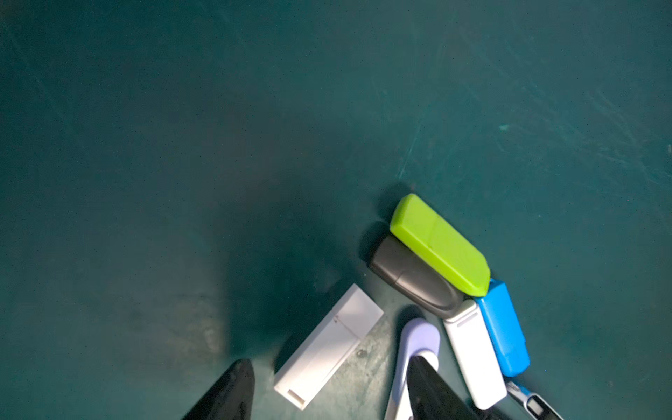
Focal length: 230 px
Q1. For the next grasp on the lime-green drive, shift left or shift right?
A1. Right.

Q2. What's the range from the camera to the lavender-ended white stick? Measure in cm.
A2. 11.2 cm.

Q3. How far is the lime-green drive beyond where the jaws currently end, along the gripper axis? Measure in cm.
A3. 2.4 cm.

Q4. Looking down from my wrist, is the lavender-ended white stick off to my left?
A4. No.

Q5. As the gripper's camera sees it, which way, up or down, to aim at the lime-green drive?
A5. Up.

